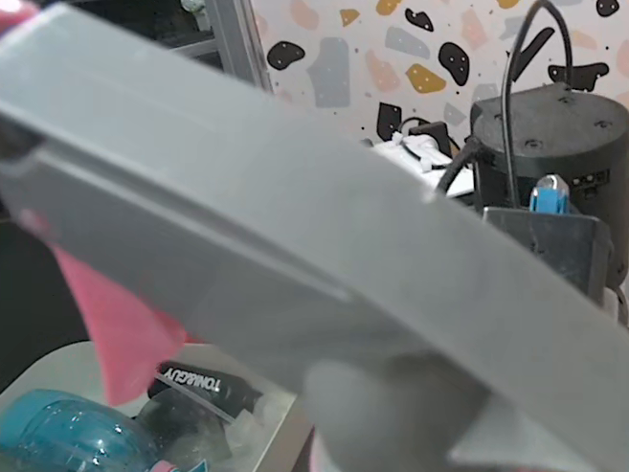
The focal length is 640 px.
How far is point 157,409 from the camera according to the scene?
2.543 feet

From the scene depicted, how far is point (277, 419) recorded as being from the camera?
758 millimetres

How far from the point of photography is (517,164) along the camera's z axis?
0.668 ft

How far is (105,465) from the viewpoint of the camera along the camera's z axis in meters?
0.690

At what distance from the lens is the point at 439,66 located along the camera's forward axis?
25.23 inches

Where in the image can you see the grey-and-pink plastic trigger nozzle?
(307, 254)

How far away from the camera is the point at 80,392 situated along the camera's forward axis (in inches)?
34.63
